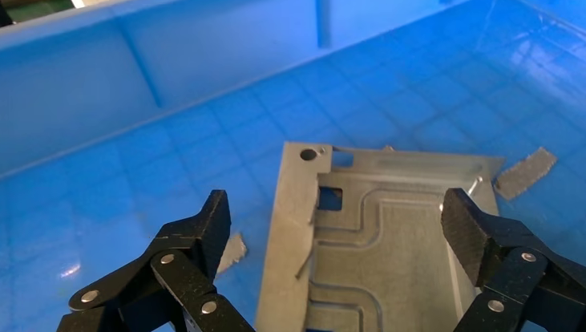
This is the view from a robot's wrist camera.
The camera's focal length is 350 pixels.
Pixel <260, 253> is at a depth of 0.244 metres.
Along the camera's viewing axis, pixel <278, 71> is 0.370 metres out.
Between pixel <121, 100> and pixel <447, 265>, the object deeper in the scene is pixel <121, 100>.
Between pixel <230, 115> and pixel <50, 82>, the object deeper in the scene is pixel <230, 115>.
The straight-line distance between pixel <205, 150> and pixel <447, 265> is 0.213 metres.
